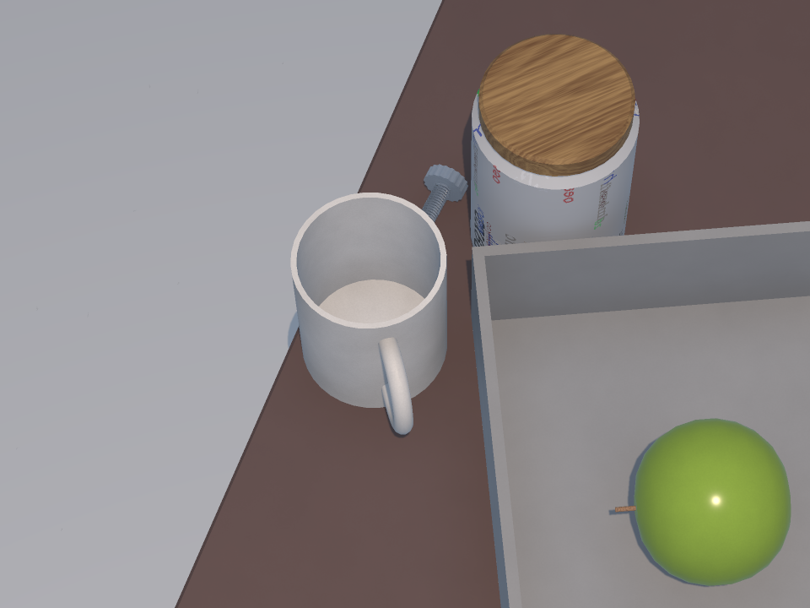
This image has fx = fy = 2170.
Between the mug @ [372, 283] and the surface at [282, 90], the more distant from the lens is the surface at [282, 90].
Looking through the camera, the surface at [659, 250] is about 112.7 centimetres away.
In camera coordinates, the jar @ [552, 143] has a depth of 107.4 centimetres.
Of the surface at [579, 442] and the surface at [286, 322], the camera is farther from the surface at [286, 322].
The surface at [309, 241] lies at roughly 112.1 centimetres from the camera.
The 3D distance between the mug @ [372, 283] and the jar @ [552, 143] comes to 16.4 centimetres.
